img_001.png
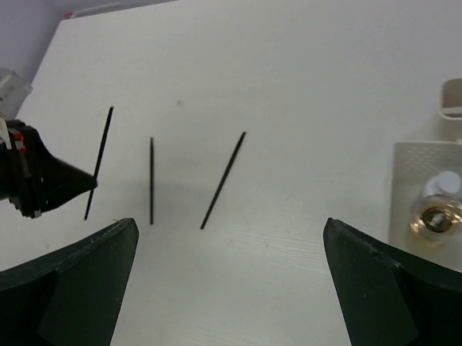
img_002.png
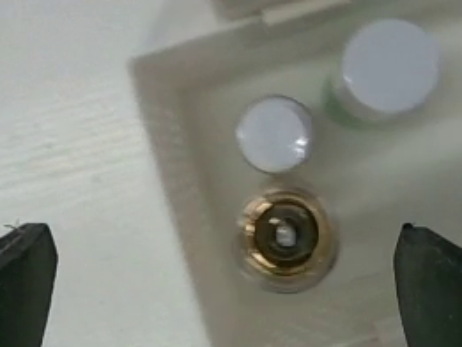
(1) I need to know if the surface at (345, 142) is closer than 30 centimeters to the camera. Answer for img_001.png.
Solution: no
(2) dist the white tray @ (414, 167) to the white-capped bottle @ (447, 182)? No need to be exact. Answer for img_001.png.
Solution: around 8 centimeters
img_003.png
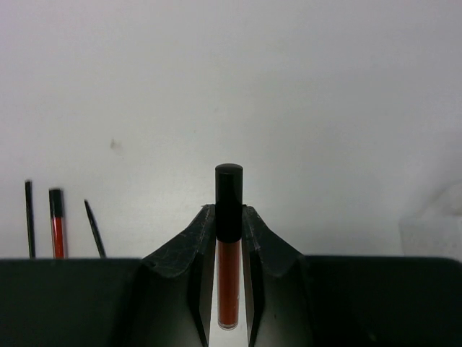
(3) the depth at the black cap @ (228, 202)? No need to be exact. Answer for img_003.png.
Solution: around 14 centimeters
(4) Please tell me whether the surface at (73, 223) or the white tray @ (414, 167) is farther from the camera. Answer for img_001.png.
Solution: the surface at (73, 223)
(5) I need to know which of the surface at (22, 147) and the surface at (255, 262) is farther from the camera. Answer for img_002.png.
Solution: the surface at (22, 147)
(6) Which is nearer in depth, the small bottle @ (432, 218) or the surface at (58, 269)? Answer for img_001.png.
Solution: the surface at (58, 269)
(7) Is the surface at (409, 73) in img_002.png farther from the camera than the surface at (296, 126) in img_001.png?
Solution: no
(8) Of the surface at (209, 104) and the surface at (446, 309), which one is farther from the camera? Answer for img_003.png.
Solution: the surface at (209, 104)
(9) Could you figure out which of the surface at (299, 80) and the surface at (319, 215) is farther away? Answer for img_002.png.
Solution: the surface at (299, 80)
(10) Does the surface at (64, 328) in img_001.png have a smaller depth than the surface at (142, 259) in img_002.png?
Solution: yes
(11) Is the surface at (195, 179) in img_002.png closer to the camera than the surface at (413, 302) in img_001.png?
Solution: no
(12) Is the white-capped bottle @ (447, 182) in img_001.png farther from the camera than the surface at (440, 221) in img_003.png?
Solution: no
